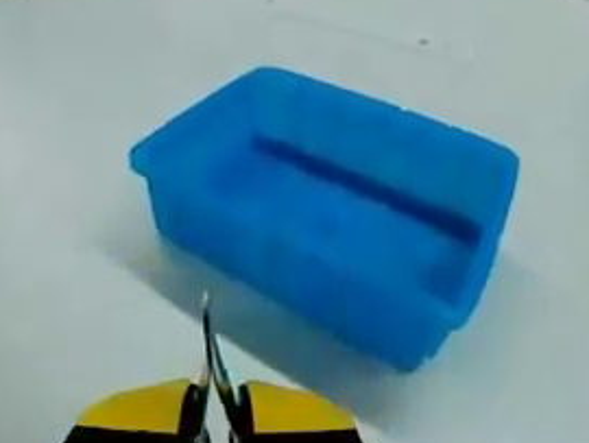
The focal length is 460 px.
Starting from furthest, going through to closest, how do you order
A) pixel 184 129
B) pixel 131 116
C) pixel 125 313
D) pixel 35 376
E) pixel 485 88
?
pixel 485 88, pixel 131 116, pixel 184 129, pixel 125 313, pixel 35 376

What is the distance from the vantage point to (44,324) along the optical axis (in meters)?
0.20

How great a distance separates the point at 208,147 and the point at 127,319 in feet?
0.35

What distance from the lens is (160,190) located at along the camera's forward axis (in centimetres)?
21.1

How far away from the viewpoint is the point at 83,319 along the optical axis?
200mm

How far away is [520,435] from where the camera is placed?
0.17 m

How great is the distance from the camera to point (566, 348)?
0.20 metres

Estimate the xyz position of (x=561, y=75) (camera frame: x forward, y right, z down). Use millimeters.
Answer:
(430, 302, -145)

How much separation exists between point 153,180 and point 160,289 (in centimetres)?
5.5

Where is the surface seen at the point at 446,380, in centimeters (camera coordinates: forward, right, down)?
(19.2, 6.9, 7.2)

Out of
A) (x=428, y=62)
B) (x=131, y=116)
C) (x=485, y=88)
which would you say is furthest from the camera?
(x=428, y=62)

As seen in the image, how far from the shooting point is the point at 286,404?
96 mm

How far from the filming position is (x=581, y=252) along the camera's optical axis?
0.25m

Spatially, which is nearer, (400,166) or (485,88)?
(400,166)

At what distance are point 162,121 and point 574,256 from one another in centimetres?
29.8

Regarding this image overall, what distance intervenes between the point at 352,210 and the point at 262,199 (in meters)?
0.05

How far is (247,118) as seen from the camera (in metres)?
0.28

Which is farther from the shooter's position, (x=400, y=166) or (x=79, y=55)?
(x=79, y=55)

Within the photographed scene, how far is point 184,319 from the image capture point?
207 mm

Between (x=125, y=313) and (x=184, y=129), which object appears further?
(x=184, y=129)

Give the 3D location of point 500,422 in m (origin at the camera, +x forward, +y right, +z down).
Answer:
(0.177, 0.093, 0.090)

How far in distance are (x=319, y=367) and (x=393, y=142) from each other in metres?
0.13

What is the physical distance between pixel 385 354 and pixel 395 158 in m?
0.12
